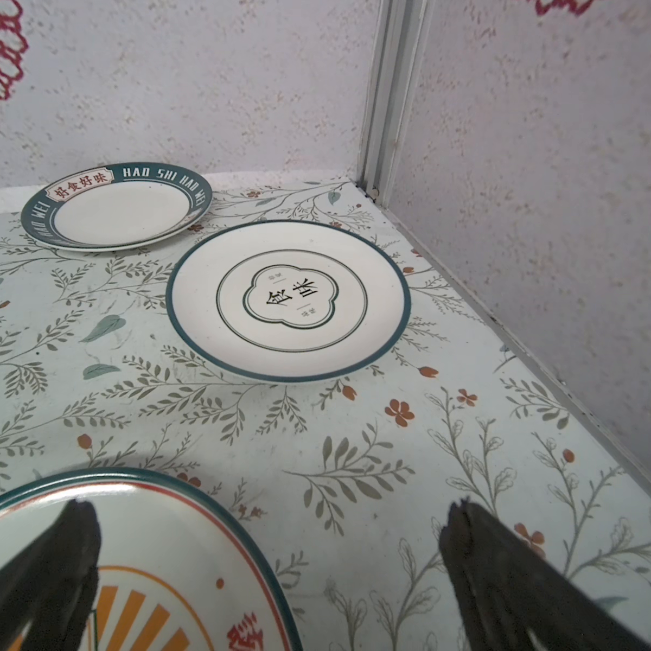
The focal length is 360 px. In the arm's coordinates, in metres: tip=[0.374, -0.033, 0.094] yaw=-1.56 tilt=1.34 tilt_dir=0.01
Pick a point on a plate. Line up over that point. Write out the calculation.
Plate: pixel (289, 299)
Going straight down, the gripper lands at: (277, 605)
Offset right in the picture ~ 0.009 m
Offset up in the picture ~ 0.184 m
Picture right, in the arm's axes = (cos(yaw), sin(yaw)) = (cos(-1.56), sin(-1.56)) = (0.011, -1.000)
Picture up, in the arm's axes = (-sin(yaw), cos(yaw)) = (1.000, 0.011)
Move = offset right * picture right + offset up * picture up = 0.009 * (0.011, -1.000) + 0.184 * (1.000, 0.011) = (0.184, -0.007) m
New position = tip + move = (0.374, -0.033) + (0.184, -0.007) = (0.558, -0.040) m
Distance to move = sqrt(0.184**2 + (-0.007)**2) = 0.184 m
Already lined up (within 0.02 m)? 0.184 >= 0.02, so no
